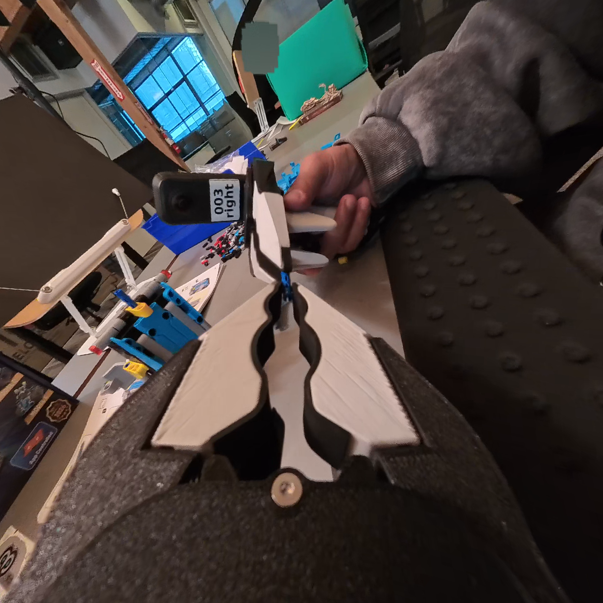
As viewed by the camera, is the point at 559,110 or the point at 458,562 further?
the point at 559,110

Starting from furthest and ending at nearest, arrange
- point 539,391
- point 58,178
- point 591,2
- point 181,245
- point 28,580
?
point 181,245 → point 58,178 → point 591,2 → point 539,391 → point 28,580

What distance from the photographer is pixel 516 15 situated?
232 mm

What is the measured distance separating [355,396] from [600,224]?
269 mm

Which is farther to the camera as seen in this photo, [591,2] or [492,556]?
[591,2]

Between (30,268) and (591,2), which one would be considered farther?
(30,268)

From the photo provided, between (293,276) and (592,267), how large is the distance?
253 mm

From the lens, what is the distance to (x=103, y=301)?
110.85 inches

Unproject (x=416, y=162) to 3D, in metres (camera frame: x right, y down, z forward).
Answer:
(0.102, -0.124, 0.255)

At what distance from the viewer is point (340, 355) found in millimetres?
88

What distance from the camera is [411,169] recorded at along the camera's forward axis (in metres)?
0.258

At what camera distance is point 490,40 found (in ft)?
0.795

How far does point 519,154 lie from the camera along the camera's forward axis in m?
0.240

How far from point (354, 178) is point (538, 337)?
19.0 centimetres

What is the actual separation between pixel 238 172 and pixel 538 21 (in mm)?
530

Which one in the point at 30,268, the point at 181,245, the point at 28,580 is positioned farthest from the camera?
the point at 181,245

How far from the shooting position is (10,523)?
27.6 centimetres

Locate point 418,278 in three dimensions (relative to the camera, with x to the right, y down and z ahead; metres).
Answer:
(0.086, -0.017, 0.208)

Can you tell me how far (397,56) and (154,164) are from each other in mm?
2489

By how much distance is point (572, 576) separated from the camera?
0.086 meters

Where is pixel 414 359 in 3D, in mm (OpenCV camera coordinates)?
(68, 35, 170)

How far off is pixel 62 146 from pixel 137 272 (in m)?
4.007

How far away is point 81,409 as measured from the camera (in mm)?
381
